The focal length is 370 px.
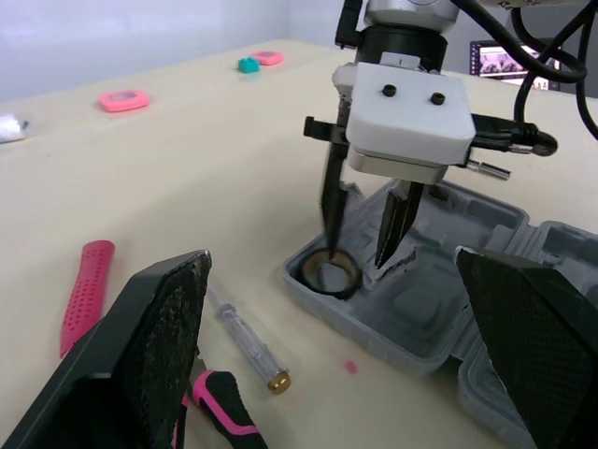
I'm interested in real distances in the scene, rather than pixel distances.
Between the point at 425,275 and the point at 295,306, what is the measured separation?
94 millimetres

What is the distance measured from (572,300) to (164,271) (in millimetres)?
78

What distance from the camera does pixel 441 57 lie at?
186mm

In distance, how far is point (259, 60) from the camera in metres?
0.747

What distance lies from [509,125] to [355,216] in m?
0.159

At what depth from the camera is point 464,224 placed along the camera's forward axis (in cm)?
30.9

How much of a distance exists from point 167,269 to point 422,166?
9.9 cm

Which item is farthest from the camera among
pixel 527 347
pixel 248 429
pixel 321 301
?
pixel 321 301

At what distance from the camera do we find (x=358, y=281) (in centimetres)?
25.0

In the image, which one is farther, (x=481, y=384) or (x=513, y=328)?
(x=481, y=384)

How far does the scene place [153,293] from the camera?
0.069 m

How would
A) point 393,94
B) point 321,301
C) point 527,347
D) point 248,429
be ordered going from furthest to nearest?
point 321,301
point 248,429
point 393,94
point 527,347

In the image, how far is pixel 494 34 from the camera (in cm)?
16.5

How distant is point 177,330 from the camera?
3.02 inches

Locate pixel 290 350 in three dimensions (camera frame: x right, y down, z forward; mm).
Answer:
(-7, 75, 221)

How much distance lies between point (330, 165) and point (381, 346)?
0.110 meters

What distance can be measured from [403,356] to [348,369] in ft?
0.106

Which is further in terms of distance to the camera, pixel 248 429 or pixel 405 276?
pixel 405 276

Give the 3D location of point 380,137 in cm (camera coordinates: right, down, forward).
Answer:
(2.8, -3.1, 12.9)

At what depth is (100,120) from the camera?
520mm

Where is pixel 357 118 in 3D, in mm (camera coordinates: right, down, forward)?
(20, -37, 129)

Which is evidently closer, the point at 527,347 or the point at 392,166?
the point at 527,347

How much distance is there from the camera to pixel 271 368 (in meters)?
0.207
